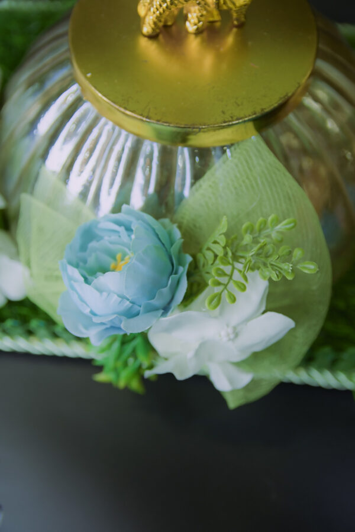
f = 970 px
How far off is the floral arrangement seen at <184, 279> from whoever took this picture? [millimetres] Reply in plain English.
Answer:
The camera is separated from the floral arrangement seen at <184, 279> by 347 mm.
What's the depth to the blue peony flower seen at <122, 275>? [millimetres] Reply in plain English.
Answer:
The blue peony flower seen at <122, 275> lies at roughly 334 mm from the camera.
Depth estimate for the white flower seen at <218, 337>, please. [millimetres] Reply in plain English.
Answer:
Relative to the camera, the white flower seen at <218, 337> sits at a depth of 367 mm.
